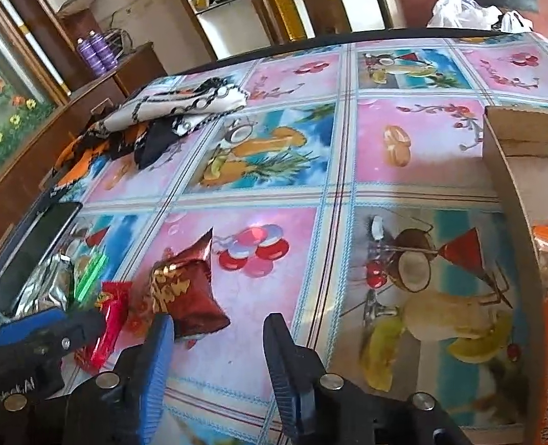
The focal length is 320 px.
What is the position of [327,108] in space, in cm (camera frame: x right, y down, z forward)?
(5.6, -11.2, 29.4)

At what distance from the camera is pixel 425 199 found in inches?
7.38

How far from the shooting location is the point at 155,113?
335mm

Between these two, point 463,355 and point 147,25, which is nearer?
point 463,355

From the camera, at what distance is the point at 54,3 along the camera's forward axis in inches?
43.93

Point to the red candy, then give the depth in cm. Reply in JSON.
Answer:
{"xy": [111, 321], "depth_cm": 18.1}

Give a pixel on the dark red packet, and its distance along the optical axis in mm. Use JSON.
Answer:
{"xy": [188, 290], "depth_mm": 157}

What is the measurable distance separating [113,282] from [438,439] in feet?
0.725

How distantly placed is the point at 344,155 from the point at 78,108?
1319 millimetres

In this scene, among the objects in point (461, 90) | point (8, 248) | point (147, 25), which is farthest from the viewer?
point (147, 25)

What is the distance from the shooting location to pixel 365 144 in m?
0.239

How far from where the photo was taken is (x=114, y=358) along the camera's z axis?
0.170 m

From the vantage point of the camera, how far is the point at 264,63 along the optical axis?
443 mm

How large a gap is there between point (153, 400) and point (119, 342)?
0.131 m

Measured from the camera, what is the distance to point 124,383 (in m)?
0.069

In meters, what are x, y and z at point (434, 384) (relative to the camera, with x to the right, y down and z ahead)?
(0.077, 0.071, 0.117)

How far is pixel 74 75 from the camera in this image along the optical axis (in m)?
1.203

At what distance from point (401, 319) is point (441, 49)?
0.374 m

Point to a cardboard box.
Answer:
(512, 214)

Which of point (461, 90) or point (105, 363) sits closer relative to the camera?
point (105, 363)
